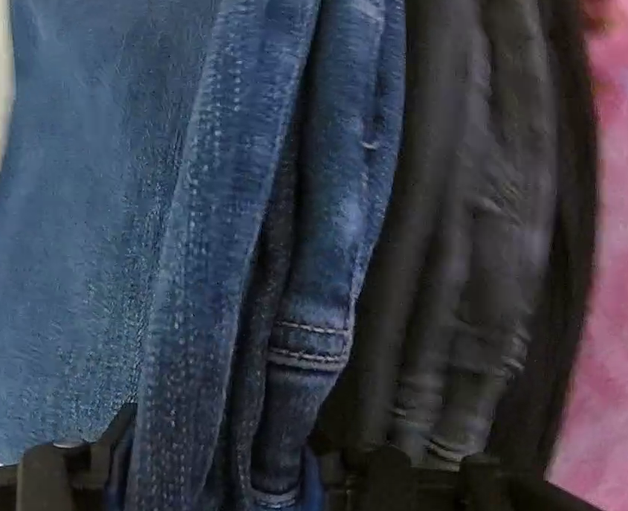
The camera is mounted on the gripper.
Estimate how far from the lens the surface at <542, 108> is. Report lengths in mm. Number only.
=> 168
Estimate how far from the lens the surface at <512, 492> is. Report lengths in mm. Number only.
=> 85
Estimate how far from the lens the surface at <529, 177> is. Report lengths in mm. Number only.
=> 163
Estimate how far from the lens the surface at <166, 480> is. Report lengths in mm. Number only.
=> 102
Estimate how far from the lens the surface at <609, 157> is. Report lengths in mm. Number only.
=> 193
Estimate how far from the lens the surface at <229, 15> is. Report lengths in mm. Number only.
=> 111
